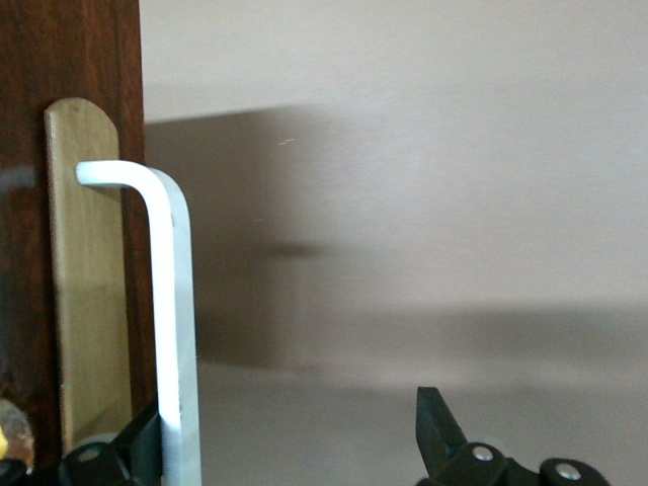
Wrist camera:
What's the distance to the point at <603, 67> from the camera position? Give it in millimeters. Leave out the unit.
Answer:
216
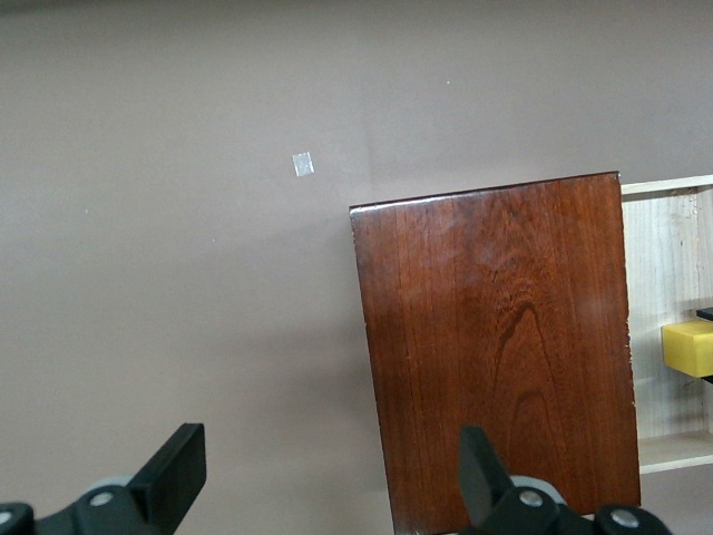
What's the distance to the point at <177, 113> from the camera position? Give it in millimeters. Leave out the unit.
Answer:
592
